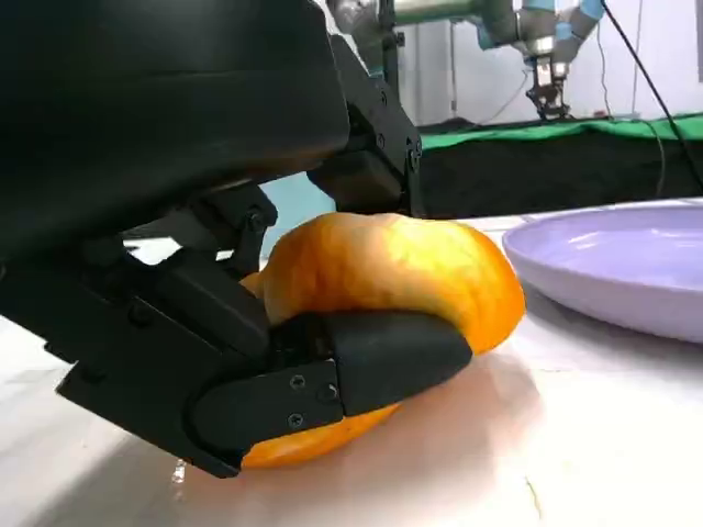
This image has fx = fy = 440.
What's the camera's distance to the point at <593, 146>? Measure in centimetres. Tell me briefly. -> 79.2 centimetres.
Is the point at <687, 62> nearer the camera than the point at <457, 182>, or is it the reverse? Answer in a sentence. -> The nearer one is the point at <457, 182>.
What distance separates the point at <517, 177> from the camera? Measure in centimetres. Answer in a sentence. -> The camera is 82.6 centimetres from the point at <517, 177>.
